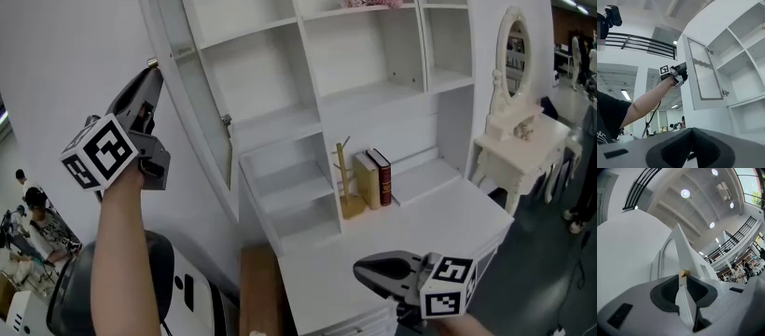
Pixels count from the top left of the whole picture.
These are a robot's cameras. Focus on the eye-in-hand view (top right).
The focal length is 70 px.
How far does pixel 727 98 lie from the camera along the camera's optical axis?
46.0cm

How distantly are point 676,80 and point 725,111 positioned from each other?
0.625 metres

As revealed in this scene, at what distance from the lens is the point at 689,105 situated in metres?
1.279

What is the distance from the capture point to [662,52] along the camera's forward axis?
7.322 feet

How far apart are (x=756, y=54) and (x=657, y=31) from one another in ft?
12.619

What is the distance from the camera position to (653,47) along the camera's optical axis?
2179 millimetres

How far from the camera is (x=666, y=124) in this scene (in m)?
5.377

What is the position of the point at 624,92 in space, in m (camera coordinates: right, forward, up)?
(-1.982, 2.288, -0.248)

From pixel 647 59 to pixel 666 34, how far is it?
7.850ft

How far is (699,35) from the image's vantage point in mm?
1284

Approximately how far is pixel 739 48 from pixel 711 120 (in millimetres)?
886

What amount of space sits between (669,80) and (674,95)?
3496mm

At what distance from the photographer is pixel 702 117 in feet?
3.130

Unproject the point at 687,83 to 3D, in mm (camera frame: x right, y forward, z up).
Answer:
(127, 1437, 6)

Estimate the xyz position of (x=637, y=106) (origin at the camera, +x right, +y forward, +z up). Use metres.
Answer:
(-0.233, 0.353, -0.110)

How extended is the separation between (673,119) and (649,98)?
238.64 inches

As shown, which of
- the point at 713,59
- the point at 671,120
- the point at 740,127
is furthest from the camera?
the point at 671,120

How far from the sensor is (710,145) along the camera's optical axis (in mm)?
56

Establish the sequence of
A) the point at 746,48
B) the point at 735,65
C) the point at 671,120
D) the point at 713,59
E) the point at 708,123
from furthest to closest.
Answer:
the point at 671,120 > the point at 708,123 > the point at 713,59 > the point at 735,65 > the point at 746,48

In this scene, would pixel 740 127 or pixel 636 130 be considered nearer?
pixel 740 127

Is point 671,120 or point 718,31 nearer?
point 718,31

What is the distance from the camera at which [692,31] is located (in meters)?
1.559

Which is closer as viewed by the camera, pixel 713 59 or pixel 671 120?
pixel 713 59
